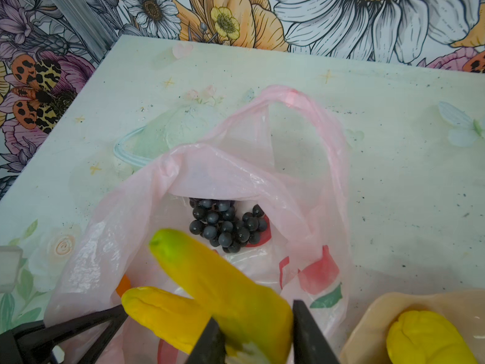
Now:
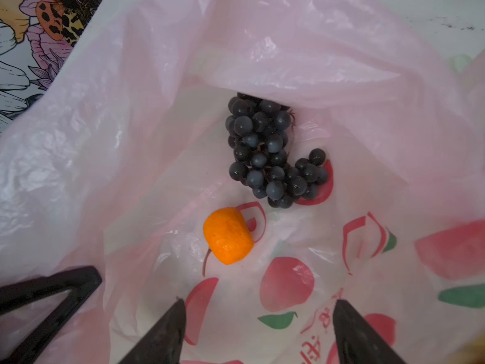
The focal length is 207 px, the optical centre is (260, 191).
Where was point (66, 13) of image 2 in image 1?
[41, 106]
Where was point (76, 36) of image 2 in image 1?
[49, 123]
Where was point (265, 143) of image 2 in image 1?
[216, 204]
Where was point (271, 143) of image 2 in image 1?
[221, 204]
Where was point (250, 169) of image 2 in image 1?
[206, 225]
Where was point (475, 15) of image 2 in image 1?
[350, 105]
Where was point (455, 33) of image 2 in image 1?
[341, 116]
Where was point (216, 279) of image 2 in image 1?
hidden
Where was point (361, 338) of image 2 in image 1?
on the gripper
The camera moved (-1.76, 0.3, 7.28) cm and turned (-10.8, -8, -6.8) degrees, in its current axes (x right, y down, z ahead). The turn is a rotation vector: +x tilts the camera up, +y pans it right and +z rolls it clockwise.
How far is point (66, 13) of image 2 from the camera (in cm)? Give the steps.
Match in image 1: (41, 106)
Lens distortion: small, but non-square pixels can throw off triangulation
Depth ~ 38.3 cm
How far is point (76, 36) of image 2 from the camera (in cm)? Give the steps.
Match in image 1: (49, 123)
Lens distortion: small, but non-square pixels can throw off triangulation
Depth ~ 40.4 cm
